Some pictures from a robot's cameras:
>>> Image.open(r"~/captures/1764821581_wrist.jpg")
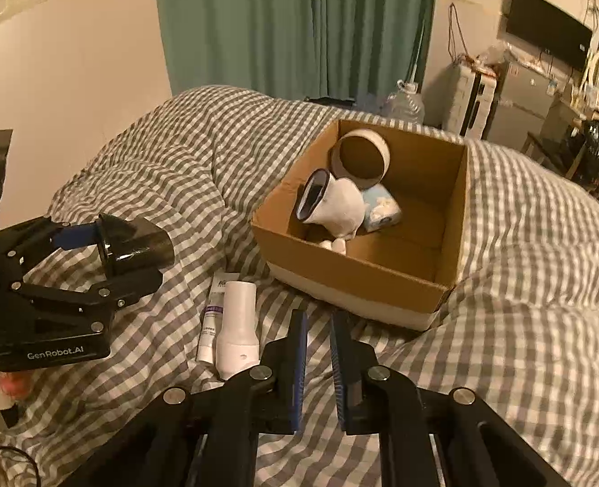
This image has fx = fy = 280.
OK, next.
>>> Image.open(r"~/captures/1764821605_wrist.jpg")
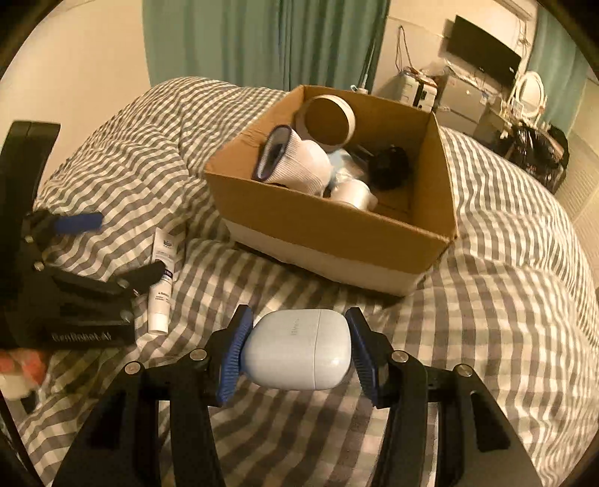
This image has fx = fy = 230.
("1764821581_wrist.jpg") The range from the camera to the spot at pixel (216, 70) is 1.107 m.
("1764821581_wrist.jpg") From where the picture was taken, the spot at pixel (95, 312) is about 0.118 m away.
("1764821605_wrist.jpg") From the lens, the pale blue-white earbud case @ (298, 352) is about 0.084 m away.
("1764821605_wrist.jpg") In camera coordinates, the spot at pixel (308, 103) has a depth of 0.265 m.
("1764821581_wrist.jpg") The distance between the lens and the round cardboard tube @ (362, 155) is 0.381 m.
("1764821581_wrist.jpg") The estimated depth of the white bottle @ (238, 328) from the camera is 0.266 m.
